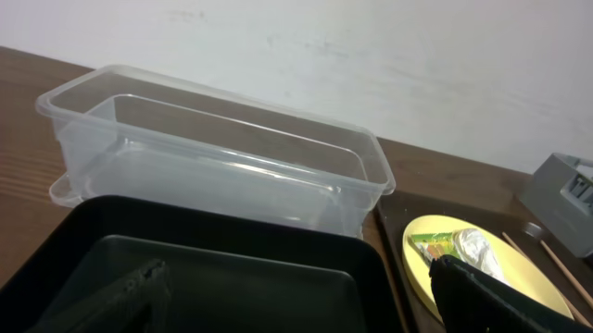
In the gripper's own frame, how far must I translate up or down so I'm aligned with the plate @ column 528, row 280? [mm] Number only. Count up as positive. -207
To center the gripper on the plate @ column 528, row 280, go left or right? right
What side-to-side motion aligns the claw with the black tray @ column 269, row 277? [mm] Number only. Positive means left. +27
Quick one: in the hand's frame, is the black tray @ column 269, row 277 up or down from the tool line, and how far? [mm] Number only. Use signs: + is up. -142
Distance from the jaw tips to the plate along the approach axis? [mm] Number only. 189
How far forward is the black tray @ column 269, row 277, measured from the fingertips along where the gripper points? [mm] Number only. 133
